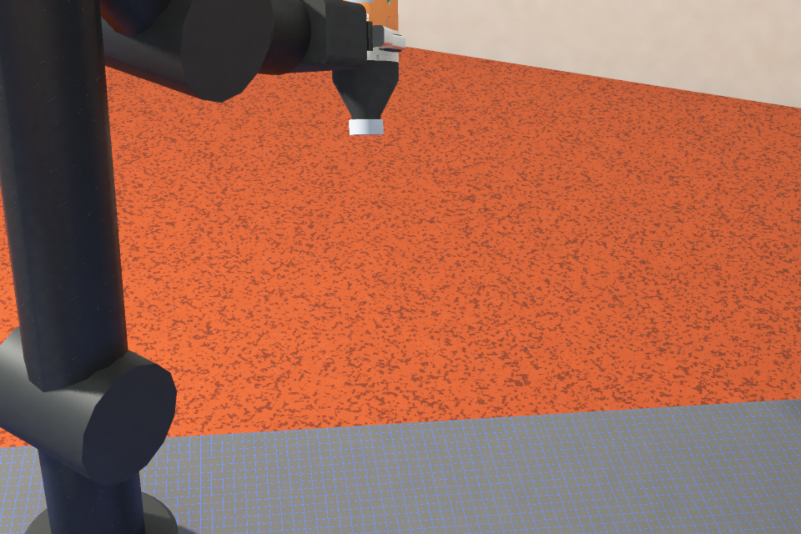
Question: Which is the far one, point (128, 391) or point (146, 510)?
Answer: point (146, 510)

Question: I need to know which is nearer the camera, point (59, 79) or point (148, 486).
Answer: point (59, 79)

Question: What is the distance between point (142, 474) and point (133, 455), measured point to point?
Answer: 20.9 cm

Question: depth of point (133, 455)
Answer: 89.6 cm

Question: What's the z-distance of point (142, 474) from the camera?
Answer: 109.7 cm

